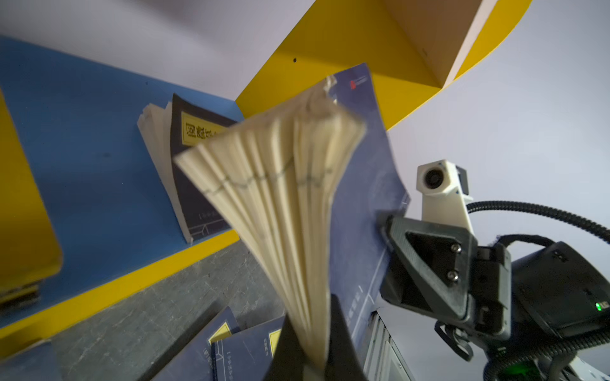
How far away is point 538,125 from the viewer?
19.03 inches

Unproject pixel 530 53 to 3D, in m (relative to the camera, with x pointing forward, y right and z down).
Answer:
(0.467, 0.487, -0.276)

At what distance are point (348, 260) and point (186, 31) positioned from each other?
489 mm

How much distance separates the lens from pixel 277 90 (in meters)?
0.343

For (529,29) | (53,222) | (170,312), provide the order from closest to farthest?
(53,222)
(170,312)
(529,29)

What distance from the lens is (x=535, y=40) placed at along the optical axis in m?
0.462

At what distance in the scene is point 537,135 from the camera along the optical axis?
488 mm

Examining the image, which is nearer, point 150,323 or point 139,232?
point 139,232

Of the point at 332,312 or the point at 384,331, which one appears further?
the point at 384,331

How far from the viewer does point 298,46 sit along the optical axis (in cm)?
32.1

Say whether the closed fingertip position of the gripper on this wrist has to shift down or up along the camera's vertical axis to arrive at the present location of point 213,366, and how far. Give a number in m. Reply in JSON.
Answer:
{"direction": "down", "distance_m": 0.164}

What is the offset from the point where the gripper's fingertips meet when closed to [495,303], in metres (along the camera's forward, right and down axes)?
(0.042, 0.120, 0.019)

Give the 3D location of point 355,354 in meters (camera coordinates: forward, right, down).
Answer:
(0.063, 0.014, 0.046)

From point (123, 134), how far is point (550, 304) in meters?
0.382

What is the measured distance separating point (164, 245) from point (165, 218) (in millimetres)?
24

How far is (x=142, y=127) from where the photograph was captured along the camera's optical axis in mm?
215

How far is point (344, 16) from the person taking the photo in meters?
0.289

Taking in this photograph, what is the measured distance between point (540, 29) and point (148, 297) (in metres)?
0.851

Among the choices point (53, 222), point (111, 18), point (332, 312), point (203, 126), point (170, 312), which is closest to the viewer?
point (332, 312)

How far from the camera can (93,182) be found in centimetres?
16.8

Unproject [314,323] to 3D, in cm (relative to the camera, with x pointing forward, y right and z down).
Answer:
(6.7, 0.2, 4.0)

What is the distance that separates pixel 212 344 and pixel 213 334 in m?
0.011

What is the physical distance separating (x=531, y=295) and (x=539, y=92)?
0.534m

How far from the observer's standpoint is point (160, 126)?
0.679 feet

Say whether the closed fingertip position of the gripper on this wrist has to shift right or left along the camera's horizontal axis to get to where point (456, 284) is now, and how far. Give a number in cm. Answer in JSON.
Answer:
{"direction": "right", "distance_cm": 9.6}

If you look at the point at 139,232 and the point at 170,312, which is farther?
the point at 170,312

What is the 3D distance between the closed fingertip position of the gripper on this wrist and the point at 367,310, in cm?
4.6
